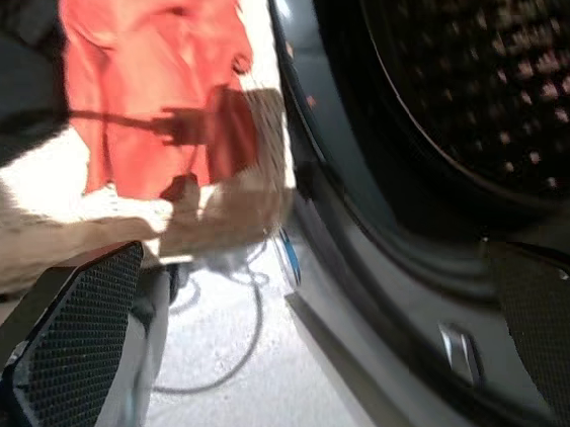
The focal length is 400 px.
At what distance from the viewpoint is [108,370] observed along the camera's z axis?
0.09m

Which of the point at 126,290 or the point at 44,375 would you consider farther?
the point at 126,290

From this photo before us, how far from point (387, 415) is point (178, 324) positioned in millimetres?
379

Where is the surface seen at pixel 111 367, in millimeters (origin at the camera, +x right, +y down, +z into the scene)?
(-38, 34, 87)

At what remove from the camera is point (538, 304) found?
0.09m

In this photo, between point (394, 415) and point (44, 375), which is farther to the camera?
point (394, 415)

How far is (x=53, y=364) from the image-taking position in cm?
6.5

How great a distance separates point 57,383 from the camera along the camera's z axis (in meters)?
0.07

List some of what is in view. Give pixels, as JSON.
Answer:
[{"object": "dark drum", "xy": [462, 77]}, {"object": "coral garment", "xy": [148, 77]}]

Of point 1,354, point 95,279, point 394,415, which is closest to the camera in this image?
point 1,354

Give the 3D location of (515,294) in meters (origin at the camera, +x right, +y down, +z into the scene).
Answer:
(0.054, 0.019, 0.093)

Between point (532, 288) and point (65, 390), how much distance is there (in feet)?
0.31

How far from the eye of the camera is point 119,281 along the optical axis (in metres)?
0.09

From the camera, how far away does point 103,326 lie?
84 millimetres

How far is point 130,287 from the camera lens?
0.10 meters

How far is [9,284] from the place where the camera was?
0.20 meters
